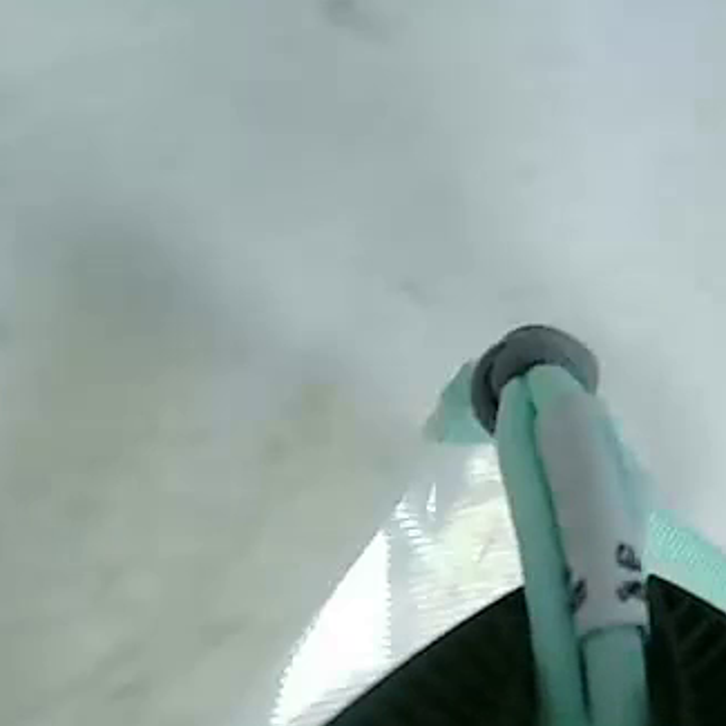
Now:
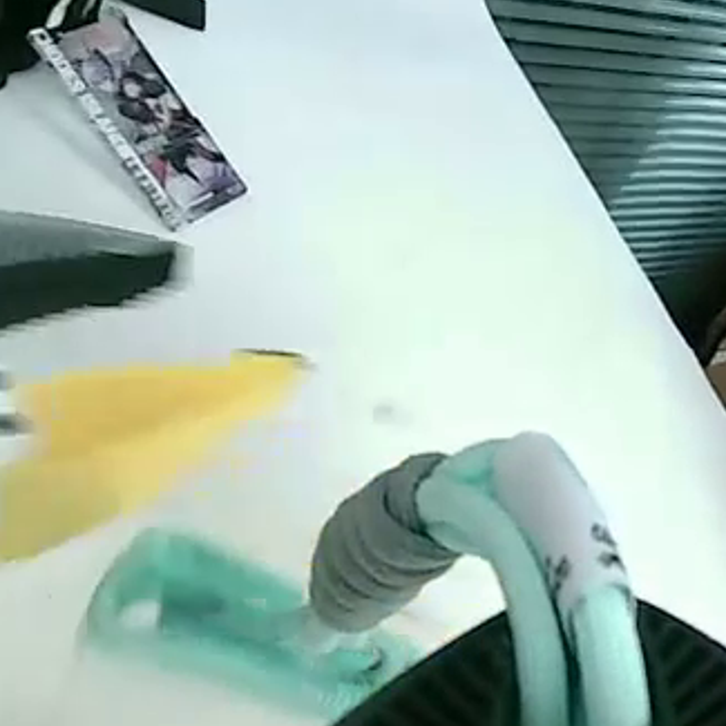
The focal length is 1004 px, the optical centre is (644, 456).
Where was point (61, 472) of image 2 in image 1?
out of view
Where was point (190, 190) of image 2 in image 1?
out of view
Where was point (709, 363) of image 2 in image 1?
out of view
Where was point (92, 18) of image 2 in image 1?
out of view
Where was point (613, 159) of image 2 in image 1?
out of view
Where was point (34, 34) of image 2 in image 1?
out of view
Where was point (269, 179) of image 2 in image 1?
out of view
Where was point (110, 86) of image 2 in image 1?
out of view
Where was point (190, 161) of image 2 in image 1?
out of view
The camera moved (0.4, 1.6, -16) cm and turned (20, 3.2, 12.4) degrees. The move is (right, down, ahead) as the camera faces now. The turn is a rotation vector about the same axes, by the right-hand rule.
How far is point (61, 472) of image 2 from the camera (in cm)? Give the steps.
Match in image 1: out of view, so can't triangulate
Depth ~ 18.3 cm
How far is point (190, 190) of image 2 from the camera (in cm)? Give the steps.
Match in image 1: out of view, so can't triangulate
Depth ~ 48.2 cm
